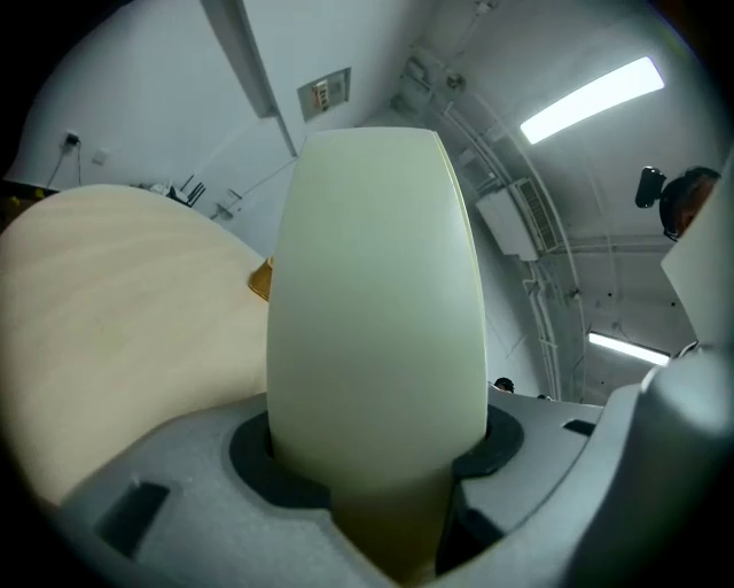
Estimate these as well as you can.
the spot at pixel (x=531, y=320) z-depth ... 2.62 metres
the spot at pixel (x=268, y=292) z-depth ... 0.50 metres
the spot at pixel (x=274, y=241) z-depth ... 1.76 metres
the spot at pixel (x=257, y=278) z-depth ... 0.47 metres
the spot at pixel (x=231, y=269) z-depth ... 0.43 metres
the spot at pixel (x=493, y=358) z-depth ... 2.52 metres
the spot at pixel (x=274, y=217) depth ... 1.72 metres
the spot at pixel (x=268, y=292) to the spot at pixel (x=531, y=320) straight line ... 4.08 metres
